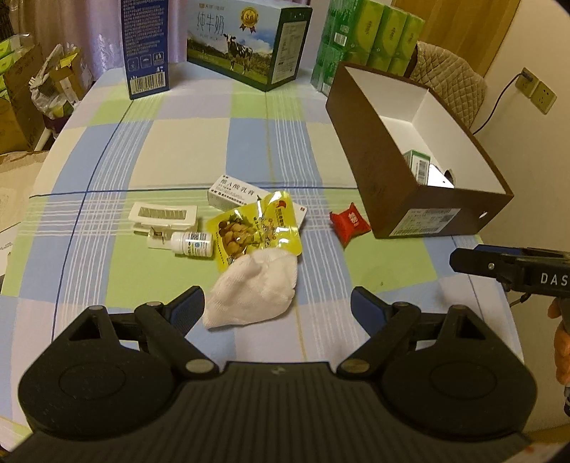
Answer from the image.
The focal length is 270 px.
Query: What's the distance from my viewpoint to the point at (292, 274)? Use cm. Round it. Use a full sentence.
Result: The distance from the camera to the point at (292, 274) is 26 cm.
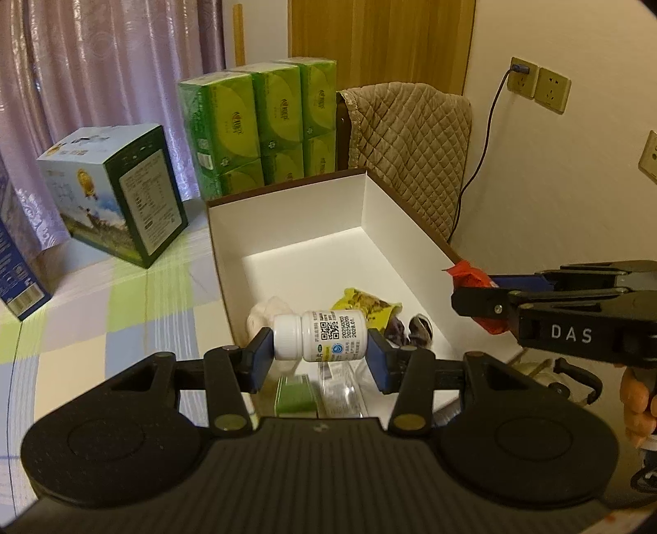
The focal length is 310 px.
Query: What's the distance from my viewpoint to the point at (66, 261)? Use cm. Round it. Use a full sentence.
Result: The distance from the camera to the point at (66, 261) is 45 cm.
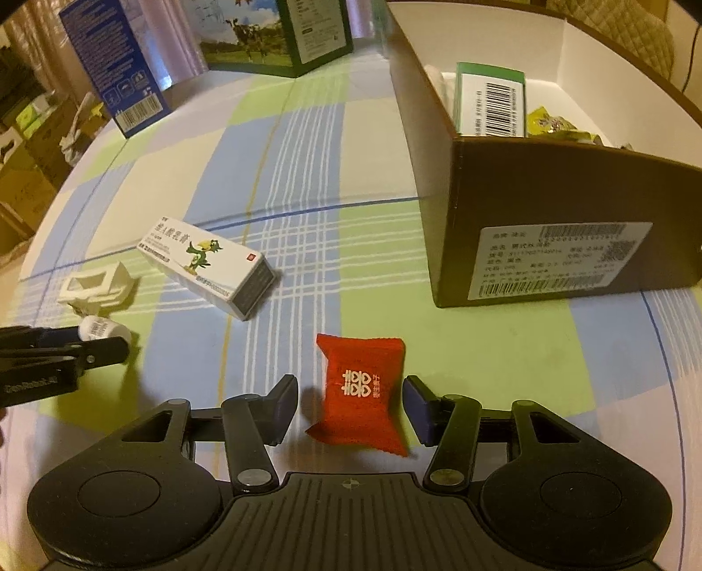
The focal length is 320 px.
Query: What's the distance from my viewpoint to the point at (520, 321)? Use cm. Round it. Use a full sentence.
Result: The distance from the camera to the point at (520, 321) is 18 cm.
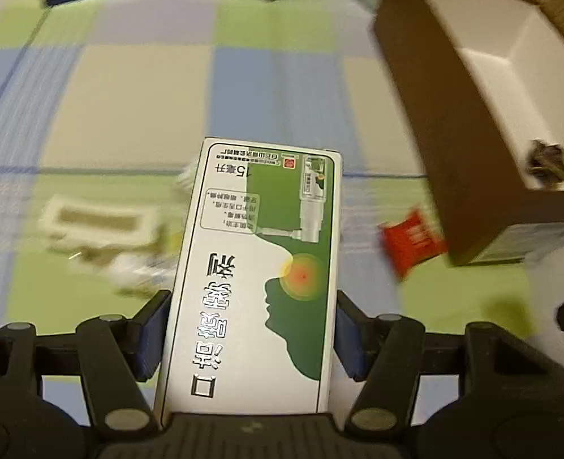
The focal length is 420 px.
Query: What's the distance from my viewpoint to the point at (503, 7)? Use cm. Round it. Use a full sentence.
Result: The distance from the camera to the point at (503, 7) is 47 cm.
